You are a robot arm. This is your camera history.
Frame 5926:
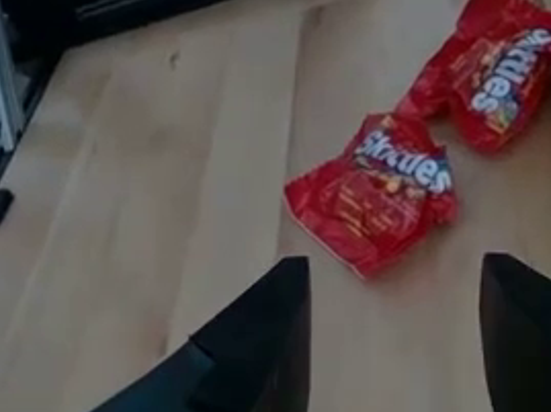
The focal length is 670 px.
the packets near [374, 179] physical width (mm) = 65
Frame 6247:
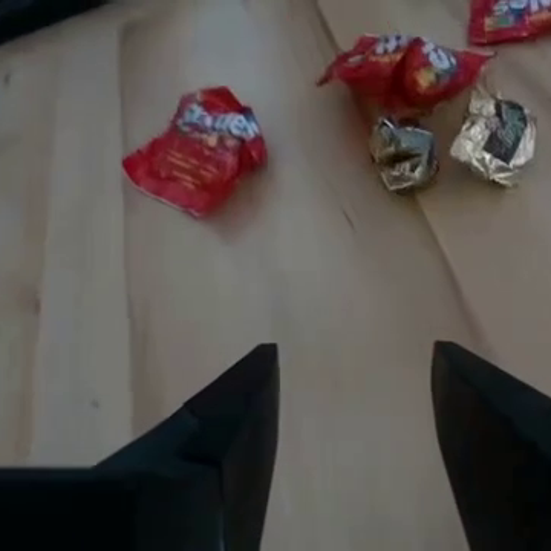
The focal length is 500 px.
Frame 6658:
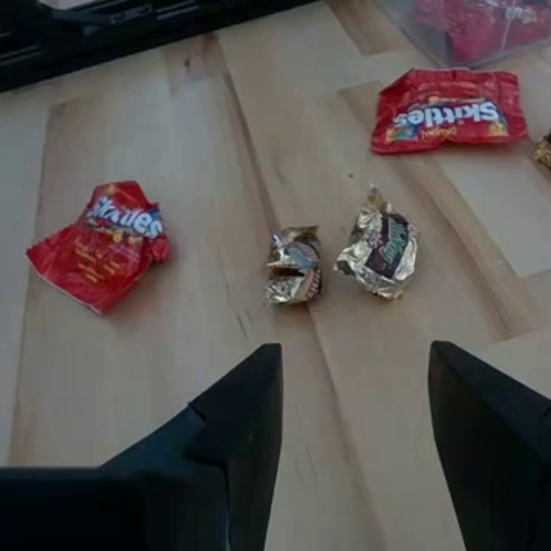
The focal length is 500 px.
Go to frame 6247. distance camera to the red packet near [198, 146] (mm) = 251
